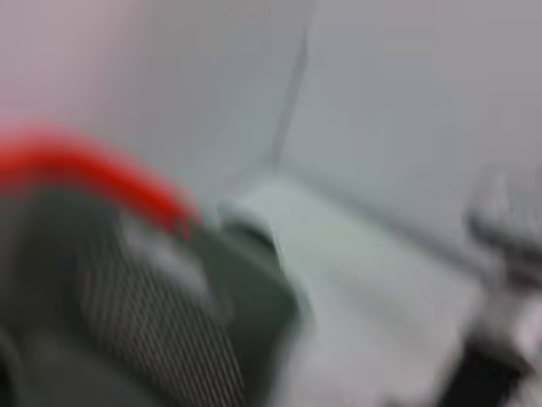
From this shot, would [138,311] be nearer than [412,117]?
Yes

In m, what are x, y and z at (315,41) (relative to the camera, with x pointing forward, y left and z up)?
(0.773, -0.075, 0.246)

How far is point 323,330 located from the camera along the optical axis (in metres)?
0.586

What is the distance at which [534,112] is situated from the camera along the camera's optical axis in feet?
2.272

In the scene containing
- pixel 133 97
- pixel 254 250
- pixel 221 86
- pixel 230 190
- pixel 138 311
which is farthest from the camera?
pixel 230 190

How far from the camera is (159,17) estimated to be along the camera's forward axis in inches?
19.49

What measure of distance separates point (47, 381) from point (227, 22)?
0.417m

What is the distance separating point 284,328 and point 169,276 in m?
0.107

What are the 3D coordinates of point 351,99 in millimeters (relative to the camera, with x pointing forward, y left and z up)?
(790, -131, 164)

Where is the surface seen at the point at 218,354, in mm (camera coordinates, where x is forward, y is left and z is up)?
(399, 36, -113)

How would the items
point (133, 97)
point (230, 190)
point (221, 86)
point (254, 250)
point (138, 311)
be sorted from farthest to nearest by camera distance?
1. point (230, 190)
2. point (221, 86)
3. point (133, 97)
4. point (138, 311)
5. point (254, 250)

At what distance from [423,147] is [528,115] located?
142 millimetres

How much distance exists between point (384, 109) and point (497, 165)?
0.179 m

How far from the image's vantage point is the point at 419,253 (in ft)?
2.555

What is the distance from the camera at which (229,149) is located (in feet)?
2.470

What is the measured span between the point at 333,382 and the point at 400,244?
0.311 m

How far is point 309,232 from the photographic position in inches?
28.92

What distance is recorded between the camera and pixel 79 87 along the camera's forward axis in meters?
0.448

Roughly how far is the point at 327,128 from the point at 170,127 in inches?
12.28

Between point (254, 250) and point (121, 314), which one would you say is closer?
point (254, 250)

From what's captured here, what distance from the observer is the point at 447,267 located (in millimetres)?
771

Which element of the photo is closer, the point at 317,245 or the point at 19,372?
the point at 19,372

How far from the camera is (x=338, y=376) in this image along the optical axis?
53.9 cm
